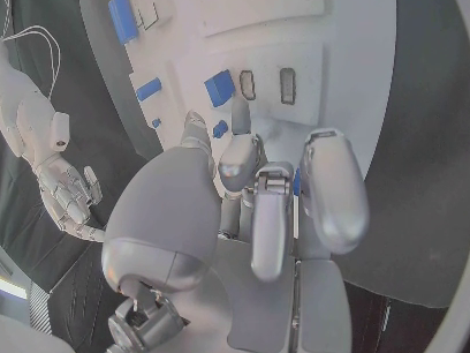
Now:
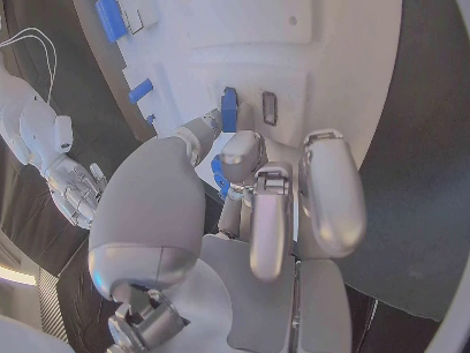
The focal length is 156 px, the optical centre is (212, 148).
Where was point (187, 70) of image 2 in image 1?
[199, 63]
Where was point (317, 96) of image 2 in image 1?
[332, 68]
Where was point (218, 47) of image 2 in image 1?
[234, 33]
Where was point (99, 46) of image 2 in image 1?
[105, 55]
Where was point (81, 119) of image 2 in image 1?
[82, 132]
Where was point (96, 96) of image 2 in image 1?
[98, 110]
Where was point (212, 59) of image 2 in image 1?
[227, 46]
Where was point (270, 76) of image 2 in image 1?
[287, 52]
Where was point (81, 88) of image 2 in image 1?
[83, 101]
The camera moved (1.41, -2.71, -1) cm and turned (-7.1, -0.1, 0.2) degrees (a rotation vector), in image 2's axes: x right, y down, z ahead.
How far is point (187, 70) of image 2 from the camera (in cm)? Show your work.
Same point in image 1: (199, 63)
Lens distortion: too large to triangulate
Depth ≈ 16.5 cm
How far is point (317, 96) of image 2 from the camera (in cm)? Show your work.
Same point in image 1: (332, 68)
Lens distortion: too large to triangulate
Depth ≈ 8.8 cm
